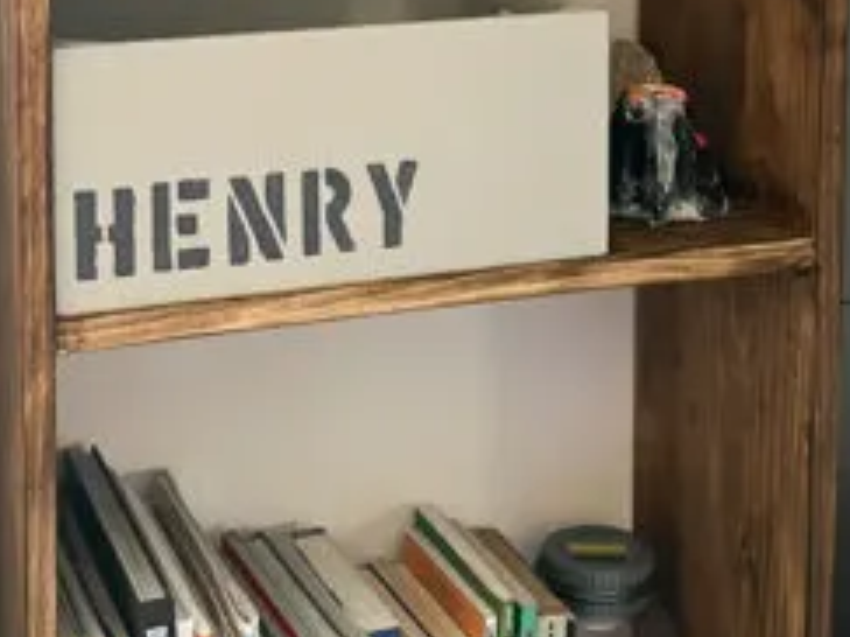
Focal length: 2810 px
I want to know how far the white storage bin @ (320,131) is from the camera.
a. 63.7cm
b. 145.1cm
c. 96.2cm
b
